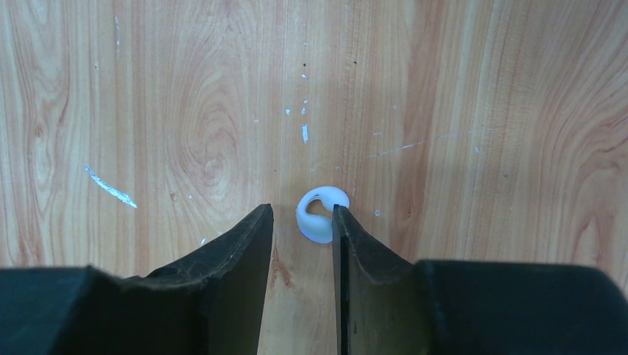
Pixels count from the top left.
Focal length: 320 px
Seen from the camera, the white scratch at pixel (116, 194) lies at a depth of 6.6 inches.
